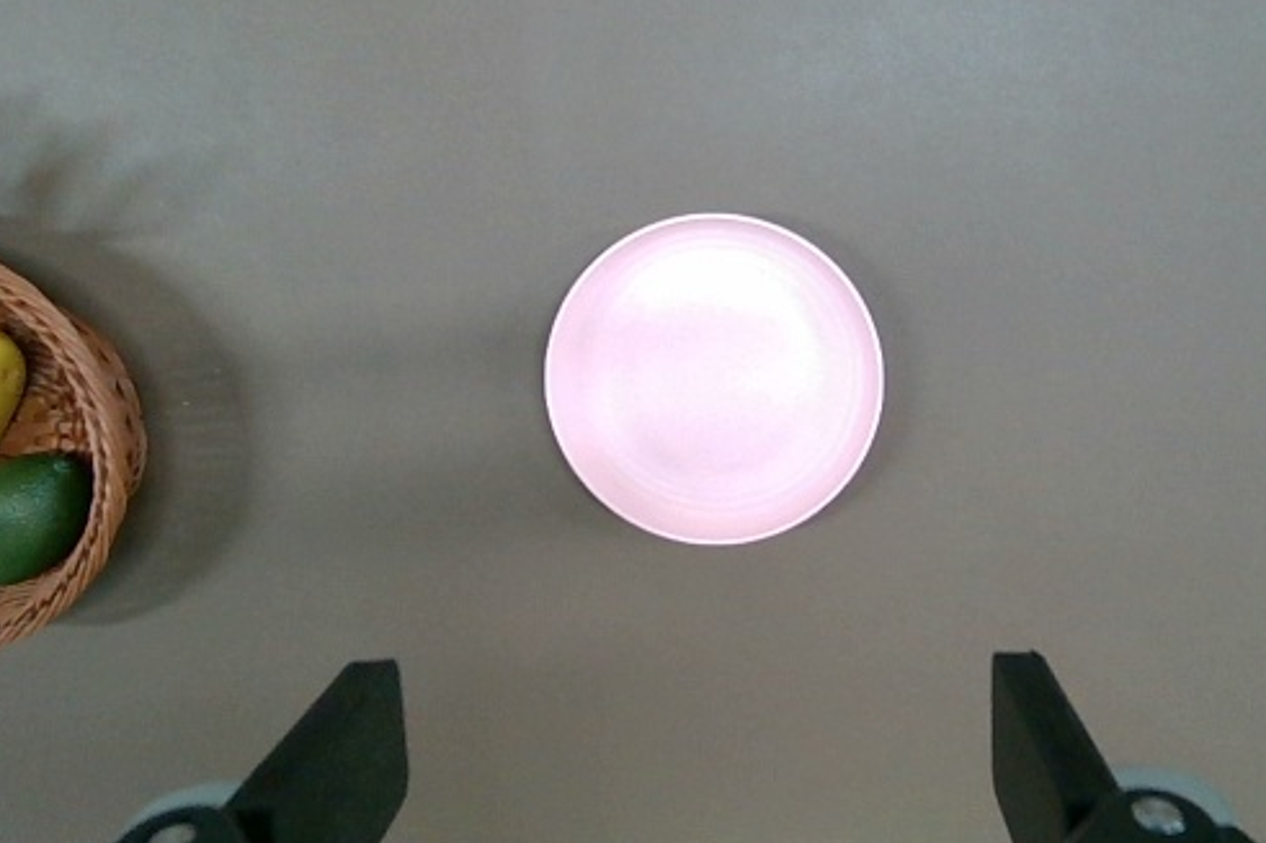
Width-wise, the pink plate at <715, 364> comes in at 0.195 m.
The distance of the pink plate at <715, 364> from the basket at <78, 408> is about 0.380 m.
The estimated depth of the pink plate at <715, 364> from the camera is 0.592 m.
